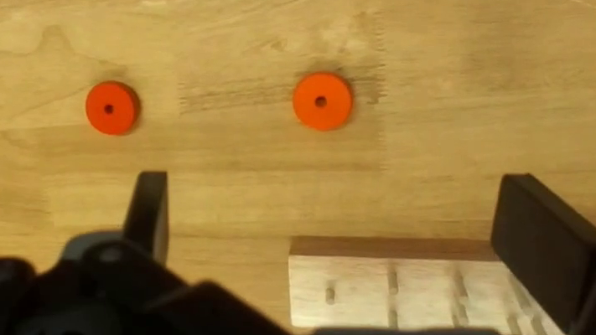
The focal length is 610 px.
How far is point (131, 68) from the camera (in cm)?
41.7
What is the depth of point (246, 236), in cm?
42.8
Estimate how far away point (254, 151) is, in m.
0.41
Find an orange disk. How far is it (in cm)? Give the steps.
Location: (323, 101)
Edge pixels: (292, 101), (352, 101)
Apparent size = 352 - 292 = 60 px
Physical size ~ 3.7 cm
Distance = focal length * physical size / apparent size = 610 * 3.7 / 60 = 37.6 cm
